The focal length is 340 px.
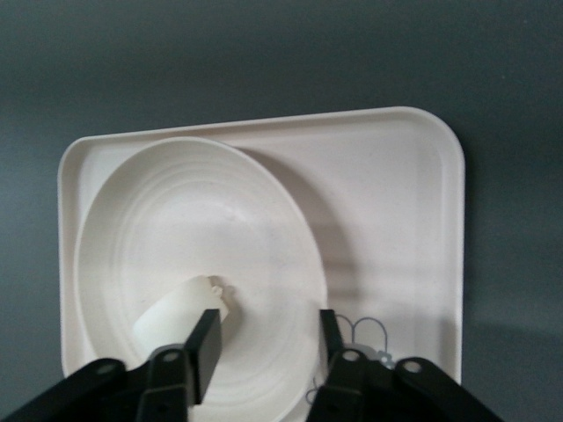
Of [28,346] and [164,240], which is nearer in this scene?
[164,240]

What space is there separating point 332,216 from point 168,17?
0.192m

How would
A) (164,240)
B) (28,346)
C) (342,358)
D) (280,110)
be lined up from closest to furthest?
(342,358), (280,110), (164,240), (28,346)

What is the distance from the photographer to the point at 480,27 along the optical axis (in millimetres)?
180

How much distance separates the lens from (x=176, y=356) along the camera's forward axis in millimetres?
119

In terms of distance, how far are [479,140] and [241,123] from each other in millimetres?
143

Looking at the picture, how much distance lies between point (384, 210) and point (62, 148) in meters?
0.276

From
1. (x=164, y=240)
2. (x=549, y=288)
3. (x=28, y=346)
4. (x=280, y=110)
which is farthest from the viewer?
(x=28, y=346)

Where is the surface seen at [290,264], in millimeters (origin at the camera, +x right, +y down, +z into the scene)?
(4, 34, 221)

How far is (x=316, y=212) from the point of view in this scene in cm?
21.4

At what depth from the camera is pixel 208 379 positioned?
0.144 m

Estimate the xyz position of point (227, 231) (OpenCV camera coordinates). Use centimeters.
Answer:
(-3.9, 1.3, 23.6)

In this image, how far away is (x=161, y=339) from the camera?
0.213 metres

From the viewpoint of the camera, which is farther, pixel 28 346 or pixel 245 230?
pixel 28 346

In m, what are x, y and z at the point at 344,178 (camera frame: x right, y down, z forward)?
(0.037, -0.021, 0.207)

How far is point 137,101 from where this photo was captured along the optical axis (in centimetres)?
26.4

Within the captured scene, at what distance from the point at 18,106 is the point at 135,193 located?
0.557ft

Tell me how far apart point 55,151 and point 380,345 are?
308 mm

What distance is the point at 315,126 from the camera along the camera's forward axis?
213 mm

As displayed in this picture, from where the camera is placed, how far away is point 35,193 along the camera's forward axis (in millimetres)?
310

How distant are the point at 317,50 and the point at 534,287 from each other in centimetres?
18.2

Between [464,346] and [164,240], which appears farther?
[164,240]

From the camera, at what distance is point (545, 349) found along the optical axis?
0.176m
